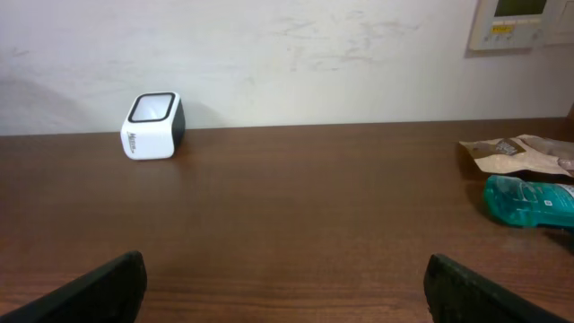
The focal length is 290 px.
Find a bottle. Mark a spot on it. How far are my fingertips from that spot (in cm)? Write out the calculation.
Where the fingertips would meet: pixel (283, 267), depth ≈ 9.5 cm
Bottle: pixel (526, 203), depth ≈ 32.2 cm
Forward = object depth - fingertip depth = 32.2 - 9.5 = 22.7 cm
Right of the fingertips ≈ 27.1 cm
Down from the fingertips ≈ 1.3 cm
Distance = sqrt(forward^2 + right^2 + down^2) = sqrt(22.7^2 + 27.1^2 + 1.3^2) = 35.4 cm
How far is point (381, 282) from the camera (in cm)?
28.1
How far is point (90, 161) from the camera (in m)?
0.529
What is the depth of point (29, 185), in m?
0.471
